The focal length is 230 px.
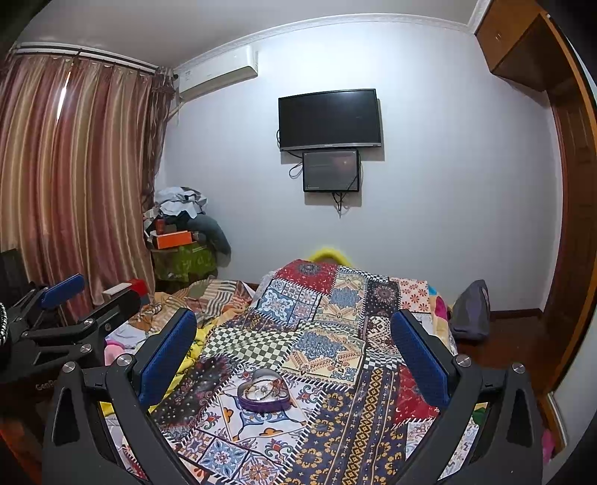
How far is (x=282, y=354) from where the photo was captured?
0.506m

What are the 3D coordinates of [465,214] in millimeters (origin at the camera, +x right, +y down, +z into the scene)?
(1244, -230, 1282)

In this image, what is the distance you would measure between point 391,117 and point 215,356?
169.2 centimetres

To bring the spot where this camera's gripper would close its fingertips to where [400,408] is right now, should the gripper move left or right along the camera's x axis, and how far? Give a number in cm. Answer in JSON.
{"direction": "right", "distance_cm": 21.1}

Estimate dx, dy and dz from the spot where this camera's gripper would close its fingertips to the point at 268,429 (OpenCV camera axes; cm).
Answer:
(-4.0, 28.5, 18.3)

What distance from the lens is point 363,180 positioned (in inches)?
59.34

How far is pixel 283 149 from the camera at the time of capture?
1585 mm

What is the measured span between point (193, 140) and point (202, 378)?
212.0cm

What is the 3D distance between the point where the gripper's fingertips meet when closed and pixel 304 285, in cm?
81.2

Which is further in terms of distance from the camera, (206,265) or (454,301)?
(206,265)

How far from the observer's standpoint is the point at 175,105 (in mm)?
1902

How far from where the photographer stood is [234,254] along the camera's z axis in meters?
2.014

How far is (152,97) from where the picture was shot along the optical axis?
1.672 metres

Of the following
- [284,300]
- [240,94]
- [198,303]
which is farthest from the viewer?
[240,94]

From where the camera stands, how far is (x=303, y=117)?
4.826ft

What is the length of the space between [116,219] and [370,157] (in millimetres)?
2061

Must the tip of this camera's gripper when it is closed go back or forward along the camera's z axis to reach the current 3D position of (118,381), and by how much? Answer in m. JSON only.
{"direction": "back", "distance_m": 0.075}

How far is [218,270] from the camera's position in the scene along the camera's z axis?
6.956ft

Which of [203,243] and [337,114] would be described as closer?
[337,114]

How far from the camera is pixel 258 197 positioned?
5.950 feet

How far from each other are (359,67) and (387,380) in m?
1.886

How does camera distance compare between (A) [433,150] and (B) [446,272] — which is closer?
(A) [433,150]

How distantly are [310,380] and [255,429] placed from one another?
0.167 m

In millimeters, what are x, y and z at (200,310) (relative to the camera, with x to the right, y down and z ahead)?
(-472, 330, 1104)

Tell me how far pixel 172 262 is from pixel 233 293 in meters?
0.766

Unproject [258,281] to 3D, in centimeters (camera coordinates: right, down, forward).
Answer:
(-28.8, 30.5, 199.7)

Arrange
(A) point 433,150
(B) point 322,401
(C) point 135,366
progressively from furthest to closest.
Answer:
(A) point 433,150 → (B) point 322,401 → (C) point 135,366
